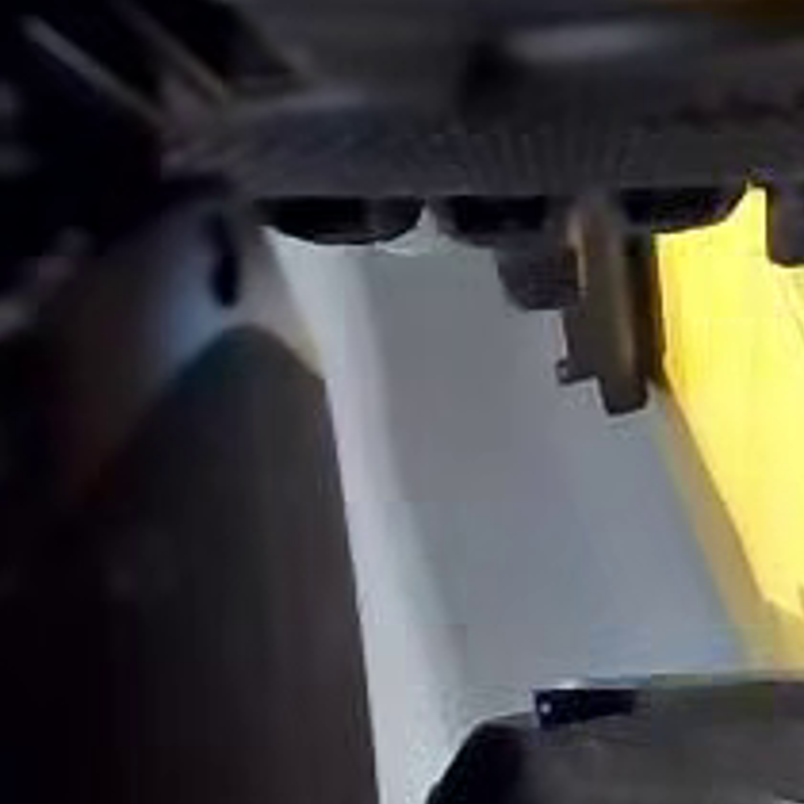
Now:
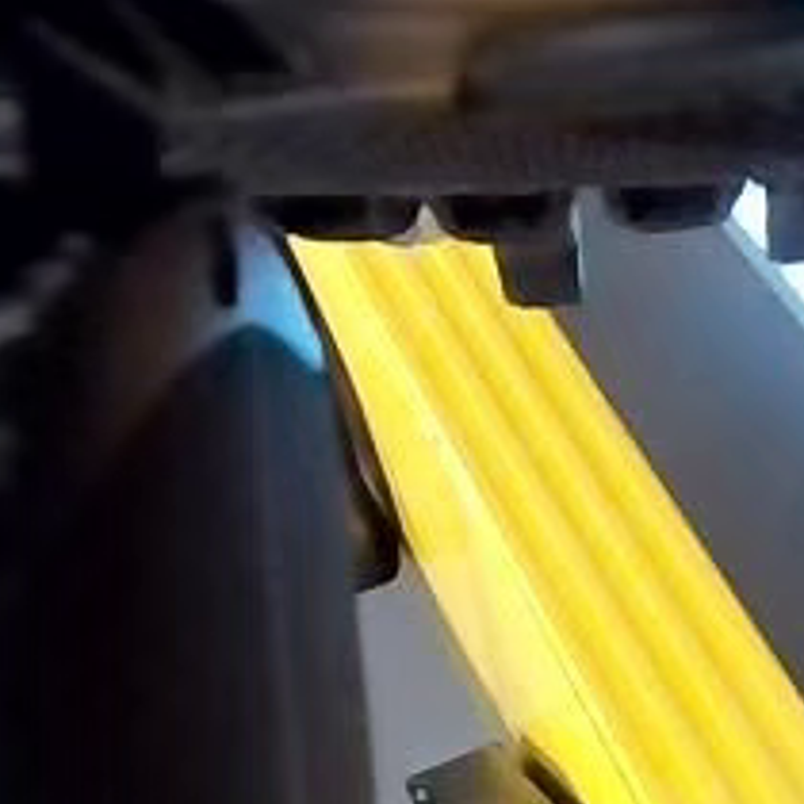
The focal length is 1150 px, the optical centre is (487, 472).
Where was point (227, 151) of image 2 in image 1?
on the gripper
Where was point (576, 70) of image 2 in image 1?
on the gripper
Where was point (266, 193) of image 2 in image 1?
on the gripper
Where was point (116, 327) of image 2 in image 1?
on the gripper
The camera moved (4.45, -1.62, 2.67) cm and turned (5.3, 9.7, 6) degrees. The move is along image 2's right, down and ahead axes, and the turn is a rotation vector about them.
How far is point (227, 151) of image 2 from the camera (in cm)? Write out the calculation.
Same point in image 1: it moves with the camera, so can't triangulate
Depth by eye ~ 6.2 cm
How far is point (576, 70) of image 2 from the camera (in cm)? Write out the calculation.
Same point in image 1: it moves with the camera, so can't triangulate
Depth by eye ~ 5.8 cm
